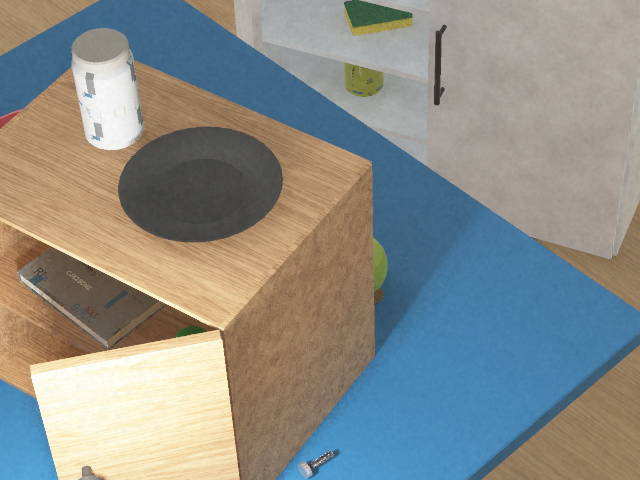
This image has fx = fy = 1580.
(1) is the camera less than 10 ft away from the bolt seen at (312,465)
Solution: Yes
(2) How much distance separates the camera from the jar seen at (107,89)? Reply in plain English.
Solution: Along the camera's viewing axis, the jar seen at (107,89) is 5.2 ft out.
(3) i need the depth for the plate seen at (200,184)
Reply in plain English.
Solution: From the viewpoint of this photo, the plate seen at (200,184) is 5.3 ft away.
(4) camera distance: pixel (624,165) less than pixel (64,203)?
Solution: No
